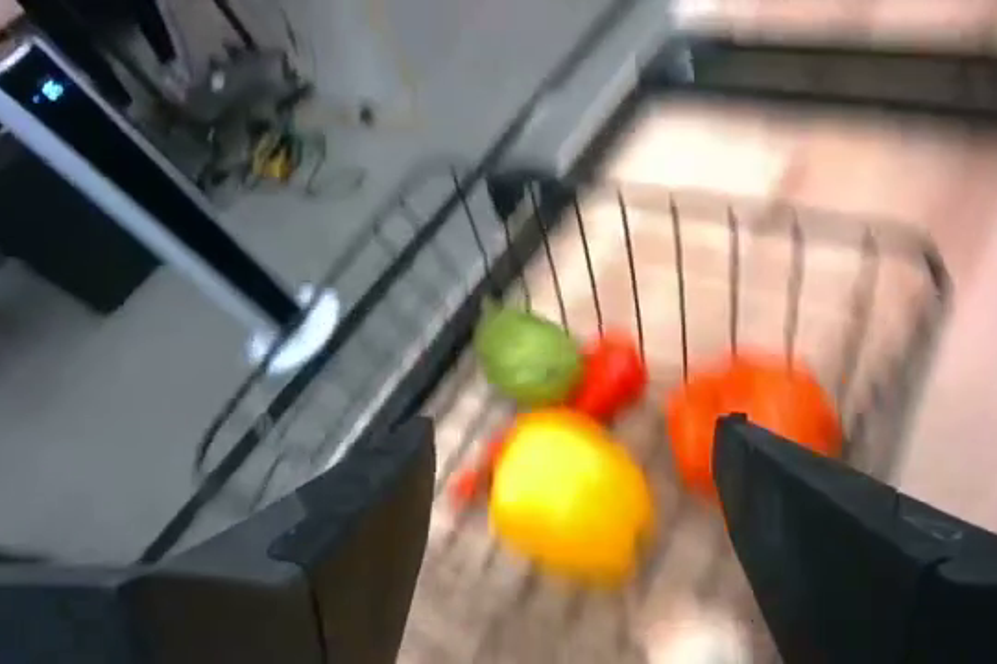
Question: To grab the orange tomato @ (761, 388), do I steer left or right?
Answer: right

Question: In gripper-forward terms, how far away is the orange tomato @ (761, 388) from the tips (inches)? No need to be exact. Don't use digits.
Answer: six inches

